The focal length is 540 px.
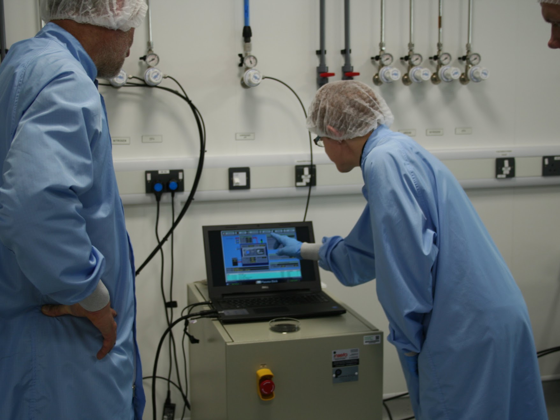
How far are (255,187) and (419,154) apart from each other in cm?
95

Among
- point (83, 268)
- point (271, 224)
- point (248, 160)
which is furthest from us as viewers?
point (248, 160)

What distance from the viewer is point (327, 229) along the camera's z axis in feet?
8.14

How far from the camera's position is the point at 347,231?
251 centimetres

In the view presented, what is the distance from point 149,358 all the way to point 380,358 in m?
1.17

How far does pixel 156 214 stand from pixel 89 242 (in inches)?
50.4

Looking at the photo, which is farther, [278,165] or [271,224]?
[278,165]

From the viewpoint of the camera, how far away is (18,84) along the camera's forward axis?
3.36 ft

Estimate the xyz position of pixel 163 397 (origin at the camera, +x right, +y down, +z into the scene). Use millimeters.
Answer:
(-515, 824, 2387)

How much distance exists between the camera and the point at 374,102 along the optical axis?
5.38 ft

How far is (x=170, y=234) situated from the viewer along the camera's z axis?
7.55ft

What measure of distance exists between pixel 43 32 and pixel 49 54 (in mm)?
140

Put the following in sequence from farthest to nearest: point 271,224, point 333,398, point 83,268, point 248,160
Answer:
point 248,160
point 271,224
point 333,398
point 83,268

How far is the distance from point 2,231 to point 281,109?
1.58m

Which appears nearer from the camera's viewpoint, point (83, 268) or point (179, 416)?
point (83, 268)

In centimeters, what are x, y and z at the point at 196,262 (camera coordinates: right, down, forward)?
(-36, 23, 235)

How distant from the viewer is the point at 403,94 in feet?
8.20

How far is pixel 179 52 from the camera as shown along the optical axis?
223cm

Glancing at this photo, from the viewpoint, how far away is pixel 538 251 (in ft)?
9.03

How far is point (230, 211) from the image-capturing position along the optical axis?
2.36 m

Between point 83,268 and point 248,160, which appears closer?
point 83,268

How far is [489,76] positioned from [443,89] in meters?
0.25

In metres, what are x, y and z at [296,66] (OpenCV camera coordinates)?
(0.07, -0.63, 2.36)
